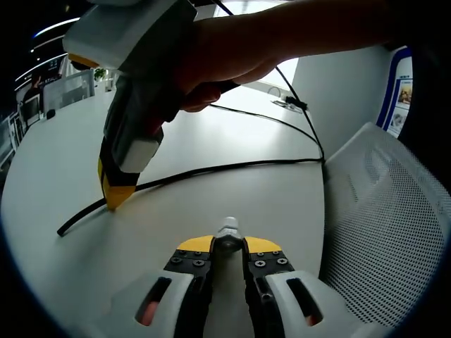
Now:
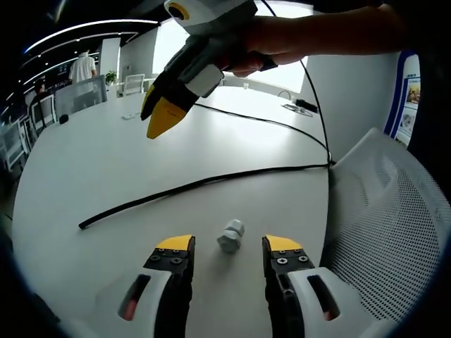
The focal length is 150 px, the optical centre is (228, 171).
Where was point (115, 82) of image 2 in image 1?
[104, 77]
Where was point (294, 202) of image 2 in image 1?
[289, 195]
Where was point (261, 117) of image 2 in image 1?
[251, 111]
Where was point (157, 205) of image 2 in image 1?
[142, 200]
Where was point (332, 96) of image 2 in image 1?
[322, 94]
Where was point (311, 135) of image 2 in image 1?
[303, 130]
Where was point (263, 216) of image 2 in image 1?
[259, 210]
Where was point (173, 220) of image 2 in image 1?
[159, 215]
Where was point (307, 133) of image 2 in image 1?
[298, 128]
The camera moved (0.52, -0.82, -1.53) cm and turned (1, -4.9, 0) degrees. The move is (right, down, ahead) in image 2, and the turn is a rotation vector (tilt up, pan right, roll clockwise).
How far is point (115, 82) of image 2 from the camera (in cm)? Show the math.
In image 1: (104, 77)
Lens distortion: too large to triangulate
Depth: about 239.7 cm
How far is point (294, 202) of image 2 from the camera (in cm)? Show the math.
In image 1: (289, 195)
Lens distortion: too large to triangulate
Depth: about 20.5 cm
